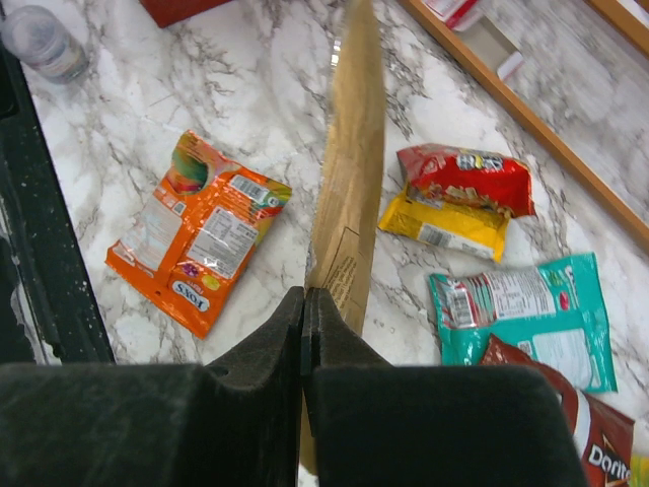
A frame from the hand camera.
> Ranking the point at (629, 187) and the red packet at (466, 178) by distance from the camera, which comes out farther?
point at (629, 187)
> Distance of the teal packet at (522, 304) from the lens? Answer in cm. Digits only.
37.7
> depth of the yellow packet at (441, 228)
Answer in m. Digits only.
0.397
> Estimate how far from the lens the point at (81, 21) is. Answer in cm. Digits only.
47.3
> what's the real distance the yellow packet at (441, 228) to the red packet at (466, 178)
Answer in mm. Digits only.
67
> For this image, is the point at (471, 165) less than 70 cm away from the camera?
Yes
